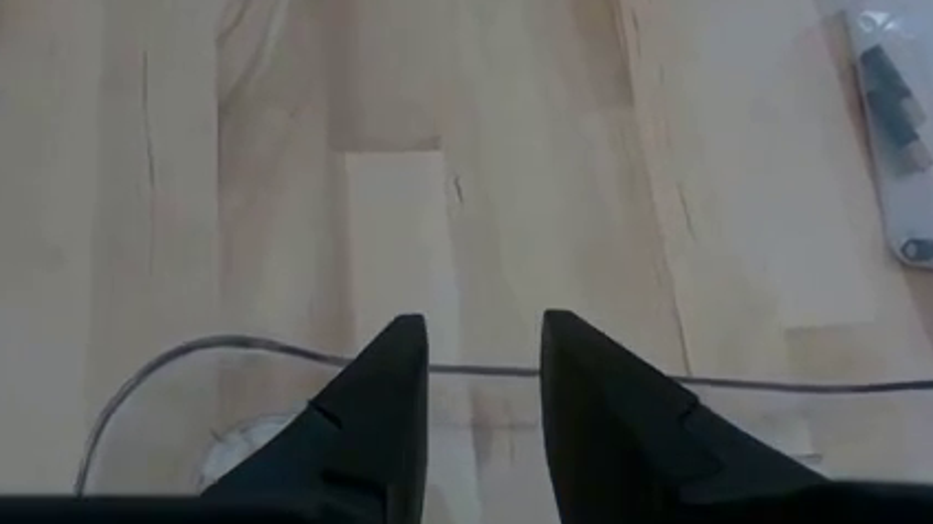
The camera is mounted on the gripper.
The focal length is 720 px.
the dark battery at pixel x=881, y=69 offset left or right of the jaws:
Right by 8.7 inches
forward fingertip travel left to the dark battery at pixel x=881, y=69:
9.9 inches
